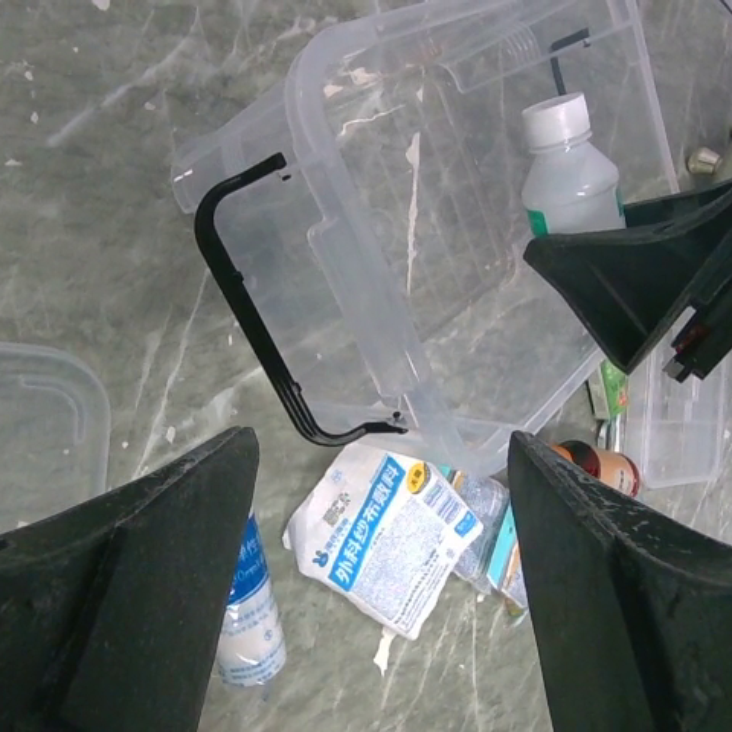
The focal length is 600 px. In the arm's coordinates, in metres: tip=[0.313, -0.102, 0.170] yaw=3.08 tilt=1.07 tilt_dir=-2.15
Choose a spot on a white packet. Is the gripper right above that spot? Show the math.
White packet: at (383, 526)
Spot straight below the gripper: (173, 411)
Gap right in the image ≈ 0.107 m
Gap up in the image ≈ -0.068 m
Image right, in the arm's axes = (cos(yaw), sin(yaw)) = (cos(3.08), sin(3.08)) = (-0.998, 0.062)
Image up, in the arm's axes = (-sin(yaw), cos(yaw)) = (-0.062, -0.998)
Move = gap right * image right + gap up * image up = 0.107 * (-0.998, 0.062) + (-0.068) * (-0.062, -0.998) = (-0.103, 0.074) m
Goal = tip + move = (0.313, -0.102) + (-0.103, 0.074) = (0.210, -0.028) m
Length of the move = sqrt((-0.103)^2 + 0.074^2) = 0.127 m
Lined up (within 0.02 m)? 0.127 >= 0.02, so no
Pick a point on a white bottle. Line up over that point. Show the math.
White bottle: at (569, 197)
Spot straight below the gripper: (173, 411)
Gap right in the image ≈ 0.137 m
Gap up in the image ≈ 0.098 m
Image right, in the arm's axes = (cos(yaw), sin(yaw)) = (cos(3.08), sin(3.08)) = (-0.998, 0.062)
Image up, in the arm's axes = (-sin(yaw), cos(yaw)) = (-0.062, -0.998)
Move = gap right * image right + gap up * image up = 0.137 * (-0.998, 0.062) + 0.098 * (-0.062, -0.998) = (-0.143, -0.089) m
Goal = tip + move = (0.313, -0.102) + (-0.143, -0.089) = (0.170, -0.191) m
Length of the move = sqrt((-0.143)^2 + (-0.089)^2) = 0.168 m
Lined up before moving (within 0.02 m)? 0.168 >= 0.02, so no
